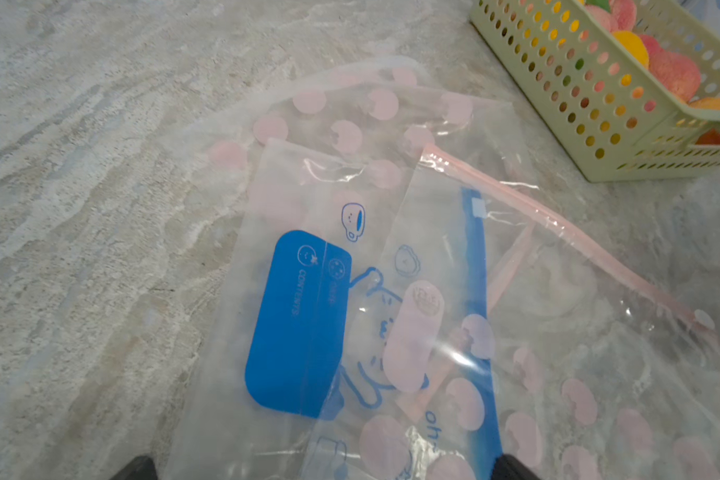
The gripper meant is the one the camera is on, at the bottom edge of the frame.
Prompt: What's the distance between the gripper's fingertips and the blue label? A rough figure will do. Say it as you would aloud.
Response: Nine centimetres

Prompt: What's the distance between the gripper's fingertips and the pale green perforated basket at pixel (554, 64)? A rough figure will do. Say it as you would aloud.
Response: Forty-two centimetres

